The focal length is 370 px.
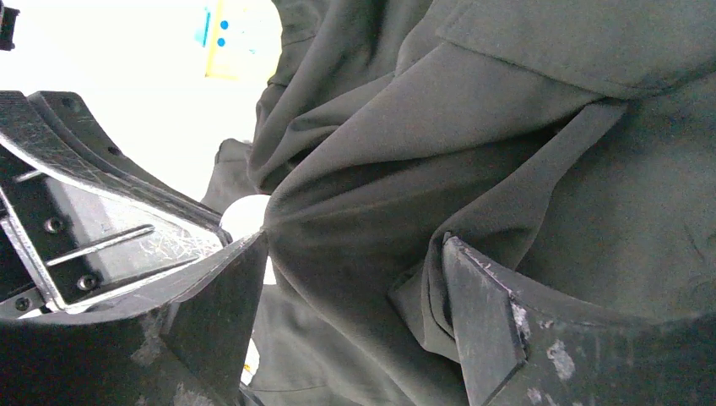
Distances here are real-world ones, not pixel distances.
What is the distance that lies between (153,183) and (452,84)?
0.478 feet

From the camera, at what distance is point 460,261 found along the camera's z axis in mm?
124

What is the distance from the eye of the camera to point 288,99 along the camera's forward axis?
0.28 m

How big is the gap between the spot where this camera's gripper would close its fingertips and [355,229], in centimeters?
1.9

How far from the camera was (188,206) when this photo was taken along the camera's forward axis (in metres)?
0.17

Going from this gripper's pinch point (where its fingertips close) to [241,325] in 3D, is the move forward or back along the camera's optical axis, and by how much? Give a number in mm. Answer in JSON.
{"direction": "back", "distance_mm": 28}

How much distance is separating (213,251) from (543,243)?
165 mm

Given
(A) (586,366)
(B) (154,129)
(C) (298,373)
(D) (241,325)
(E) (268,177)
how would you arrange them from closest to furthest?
1. (A) (586,366)
2. (D) (241,325)
3. (E) (268,177)
4. (C) (298,373)
5. (B) (154,129)

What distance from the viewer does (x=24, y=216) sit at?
15.7cm

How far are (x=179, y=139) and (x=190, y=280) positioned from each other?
56.0cm

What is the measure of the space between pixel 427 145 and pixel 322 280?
0.249 ft

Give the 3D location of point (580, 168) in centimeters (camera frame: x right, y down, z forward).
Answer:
(11.3, -1.8, 18.6)

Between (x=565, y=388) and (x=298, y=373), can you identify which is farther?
(x=298, y=373)

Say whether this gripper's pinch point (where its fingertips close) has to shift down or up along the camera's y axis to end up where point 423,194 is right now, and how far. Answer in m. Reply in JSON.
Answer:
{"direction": "up", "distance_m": 0.021}

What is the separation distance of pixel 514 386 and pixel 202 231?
0.14 meters

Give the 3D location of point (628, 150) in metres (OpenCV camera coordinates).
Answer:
(0.129, -0.025, 0.174)

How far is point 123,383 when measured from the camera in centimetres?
6.3

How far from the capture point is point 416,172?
6.57 inches

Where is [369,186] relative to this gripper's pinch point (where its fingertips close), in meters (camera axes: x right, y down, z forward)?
(0.007, -0.025, 0.017)

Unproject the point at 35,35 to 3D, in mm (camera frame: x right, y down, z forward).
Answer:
(-464, -240, 519)

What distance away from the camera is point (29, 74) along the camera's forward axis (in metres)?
0.52

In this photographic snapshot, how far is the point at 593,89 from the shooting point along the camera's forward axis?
5.74 inches

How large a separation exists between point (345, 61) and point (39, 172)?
195 mm

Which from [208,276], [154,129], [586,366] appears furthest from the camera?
[154,129]

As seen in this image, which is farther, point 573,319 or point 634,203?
point 634,203

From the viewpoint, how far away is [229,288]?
0.11 m

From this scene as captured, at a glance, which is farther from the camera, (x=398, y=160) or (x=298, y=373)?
(x=298, y=373)
